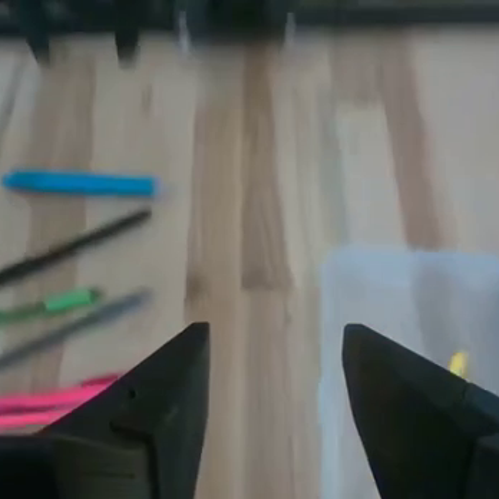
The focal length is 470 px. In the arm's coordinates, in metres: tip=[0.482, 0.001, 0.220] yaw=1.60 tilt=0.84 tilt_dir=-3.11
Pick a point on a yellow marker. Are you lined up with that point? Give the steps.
Yellow marker: pixel (459, 359)
Going straight down, the gripper lands at: (253, 444)
Offset right in the image ~ 0.144 m
Offset up in the image ~ 0.053 m
Image right, in the arm's axes = (cos(yaw), sin(yaw)) = (cos(1.60), sin(1.60)) = (-0.029, 1.000)
Image up, in the arm's axes = (-sin(yaw), cos(yaw)) = (-1.000, -0.029)
Move = offset right * image right + offset up * image up = 0.144 * (-0.029, 1.000) + 0.053 * (-1.000, -0.029) = (-0.057, 0.142) m
Goal = tip + move = (0.482, 0.001) + (-0.057, 0.142) = (0.425, 0.143) m
Length of the move = sqrt((-0.057)**2 + 0.142**2) = 0.153 m
Lined up (within 0.02 m)? 0.153 >= 0.02, so no
